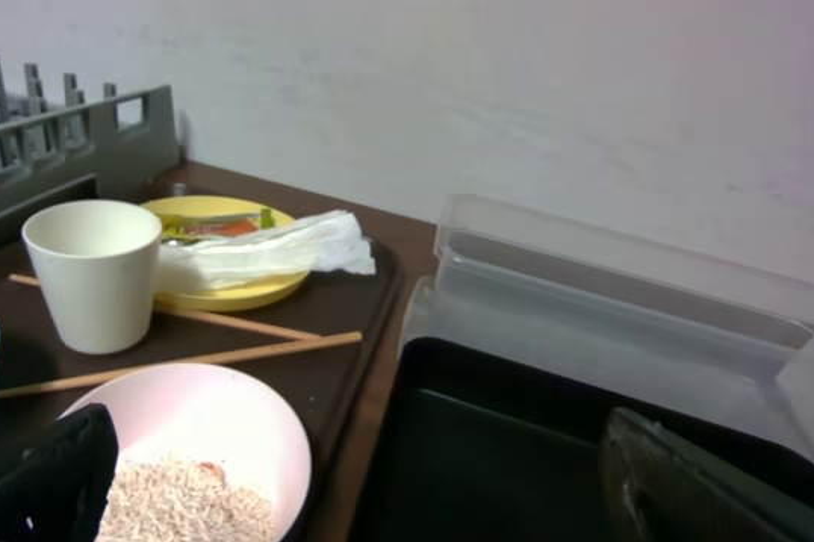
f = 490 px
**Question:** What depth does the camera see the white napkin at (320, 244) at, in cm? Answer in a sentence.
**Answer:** From where the picture was taken, the white napkin at (320, 244) is about 44.8 cm away.

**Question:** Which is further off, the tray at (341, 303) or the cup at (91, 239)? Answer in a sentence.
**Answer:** For the tray at (341, 303) versus the cup at (91, 239), the deeper object is the tray.

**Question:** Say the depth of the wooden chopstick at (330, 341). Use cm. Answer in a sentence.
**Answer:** The estimated depth of the wooden chopstick at (330, 341) from the camera is 37.5 cm.

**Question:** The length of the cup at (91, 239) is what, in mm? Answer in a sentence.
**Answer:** The estimated length of the cup at (91, 239) is 101 mm.

